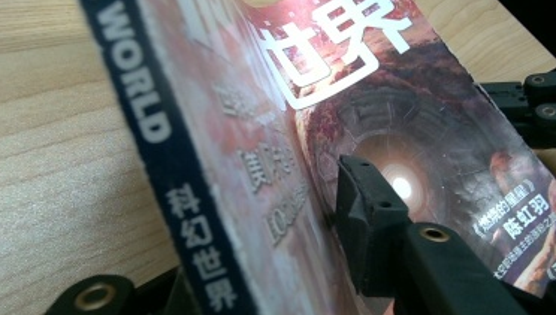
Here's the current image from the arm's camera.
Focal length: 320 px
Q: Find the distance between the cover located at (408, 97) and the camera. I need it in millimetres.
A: 136 millimetres
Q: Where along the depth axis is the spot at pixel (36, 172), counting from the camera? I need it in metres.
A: 0.093 metres
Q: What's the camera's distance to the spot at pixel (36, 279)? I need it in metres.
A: 0.081 metres
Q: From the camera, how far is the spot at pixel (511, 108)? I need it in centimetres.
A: 16.3 centimetres
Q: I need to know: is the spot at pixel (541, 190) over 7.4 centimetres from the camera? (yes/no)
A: yes
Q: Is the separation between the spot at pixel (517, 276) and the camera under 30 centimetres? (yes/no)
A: yes
